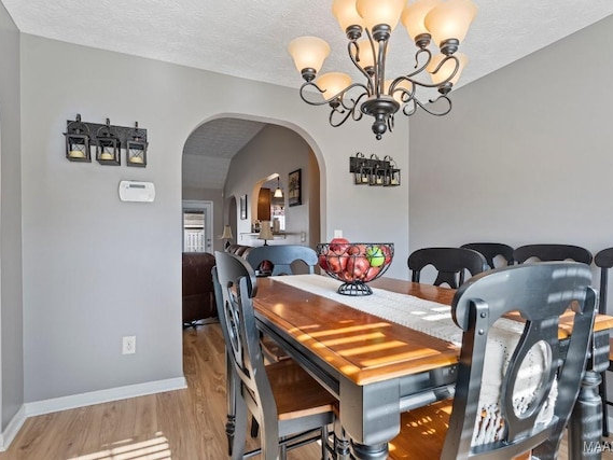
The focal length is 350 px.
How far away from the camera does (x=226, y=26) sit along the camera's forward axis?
2102mm

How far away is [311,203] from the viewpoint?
13.5 feet

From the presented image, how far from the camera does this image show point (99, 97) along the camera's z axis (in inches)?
91.8

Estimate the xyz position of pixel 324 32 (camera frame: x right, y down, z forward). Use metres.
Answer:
(0.11, -1.22, 2.15)

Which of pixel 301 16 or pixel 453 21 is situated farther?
pixel 301 16

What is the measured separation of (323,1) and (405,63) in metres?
0.97

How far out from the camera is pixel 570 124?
220 centimetres

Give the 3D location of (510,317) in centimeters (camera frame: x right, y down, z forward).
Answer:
(64, 27, 109)

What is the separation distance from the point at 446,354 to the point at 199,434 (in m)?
1.65

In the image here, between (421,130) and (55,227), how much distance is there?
10.1 feet

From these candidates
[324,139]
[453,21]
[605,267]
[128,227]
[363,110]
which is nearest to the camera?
[453,21]

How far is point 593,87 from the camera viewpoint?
2.08 metres

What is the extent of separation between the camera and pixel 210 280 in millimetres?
3902

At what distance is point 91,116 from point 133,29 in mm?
627

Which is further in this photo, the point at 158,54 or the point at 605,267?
the point at 158,54

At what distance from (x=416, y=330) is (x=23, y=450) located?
2122mm

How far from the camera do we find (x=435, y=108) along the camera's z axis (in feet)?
10.6

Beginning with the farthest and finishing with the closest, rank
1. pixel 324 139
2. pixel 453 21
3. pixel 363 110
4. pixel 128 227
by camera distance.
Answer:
1. pixel 324 139
2. pixel 128 227
3. pixel 363 110
4. pixel 453 21

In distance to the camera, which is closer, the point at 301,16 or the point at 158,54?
the point at 301,16

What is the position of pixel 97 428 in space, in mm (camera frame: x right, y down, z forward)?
(-1206, 1145, 2012)

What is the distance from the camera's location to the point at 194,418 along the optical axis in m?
2.09

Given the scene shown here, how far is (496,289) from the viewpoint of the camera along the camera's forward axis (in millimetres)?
713

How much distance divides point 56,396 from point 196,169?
20.1 ft
